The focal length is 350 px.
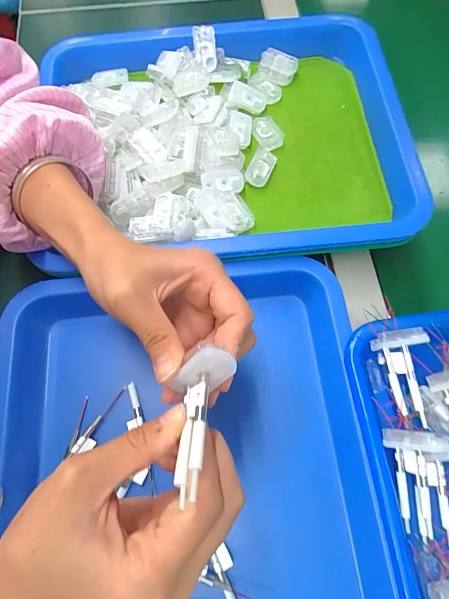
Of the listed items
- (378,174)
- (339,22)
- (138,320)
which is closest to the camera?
(138,320)

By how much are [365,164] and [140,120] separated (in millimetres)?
214

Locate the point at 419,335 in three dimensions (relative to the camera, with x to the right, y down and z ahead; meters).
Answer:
(0.133, 0.025, 0.237)

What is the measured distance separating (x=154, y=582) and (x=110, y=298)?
12.4 cm

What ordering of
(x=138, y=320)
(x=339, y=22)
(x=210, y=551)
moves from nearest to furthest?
(x=210, y=551) → (x=138, y=320) → (x=339, y=22)

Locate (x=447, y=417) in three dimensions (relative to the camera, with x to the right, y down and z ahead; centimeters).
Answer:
(15.0, 7.9, 23.1)

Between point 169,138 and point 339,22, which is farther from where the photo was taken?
point 339,22

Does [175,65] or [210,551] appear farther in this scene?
[175,65]

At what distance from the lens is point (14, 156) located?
236 mm

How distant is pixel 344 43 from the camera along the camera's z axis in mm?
365

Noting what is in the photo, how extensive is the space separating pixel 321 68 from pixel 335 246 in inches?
9.09

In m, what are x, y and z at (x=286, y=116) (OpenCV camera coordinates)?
(0.062, -0.181, 0.357)

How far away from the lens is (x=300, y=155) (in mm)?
339

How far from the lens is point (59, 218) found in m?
0.235

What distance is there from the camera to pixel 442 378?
0.733 ft

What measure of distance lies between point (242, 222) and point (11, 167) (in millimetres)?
169

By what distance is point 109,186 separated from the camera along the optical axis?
1.017 feet

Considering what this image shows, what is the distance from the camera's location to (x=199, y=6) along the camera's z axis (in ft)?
1.548

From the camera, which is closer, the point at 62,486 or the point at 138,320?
the point at 62,486

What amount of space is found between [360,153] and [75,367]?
324 millimetres

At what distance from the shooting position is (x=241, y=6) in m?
0.469

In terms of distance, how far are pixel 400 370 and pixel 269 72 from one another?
322 mm

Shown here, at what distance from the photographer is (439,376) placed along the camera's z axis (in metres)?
0.224
